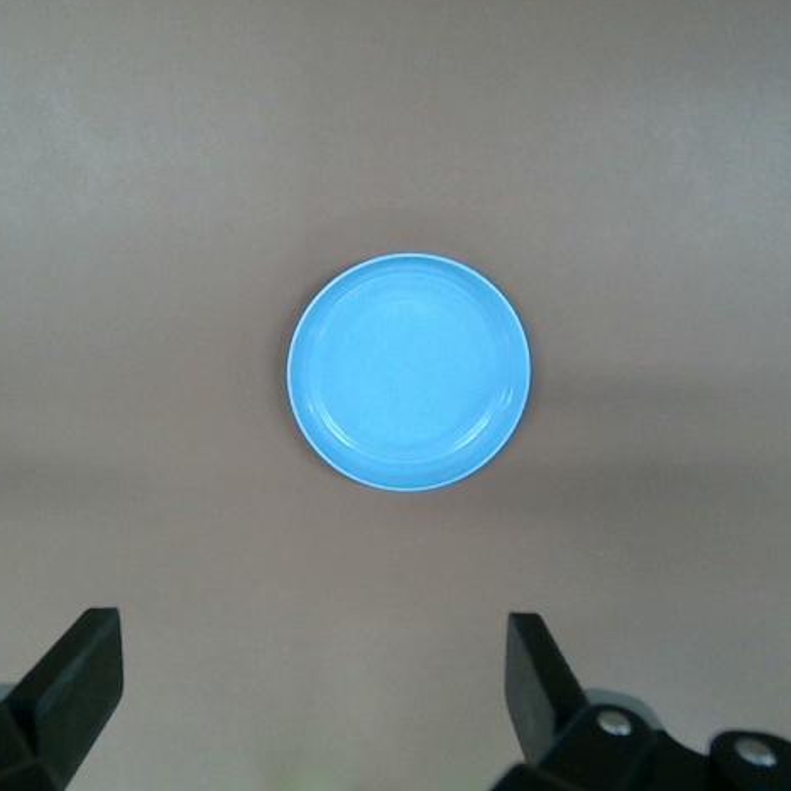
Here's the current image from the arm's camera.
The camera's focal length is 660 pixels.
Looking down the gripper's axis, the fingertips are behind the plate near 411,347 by 38.5 centimetres.
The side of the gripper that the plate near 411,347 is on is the right.
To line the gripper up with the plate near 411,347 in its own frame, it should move 5.3 centimetres right and 4.9 centimetres up.
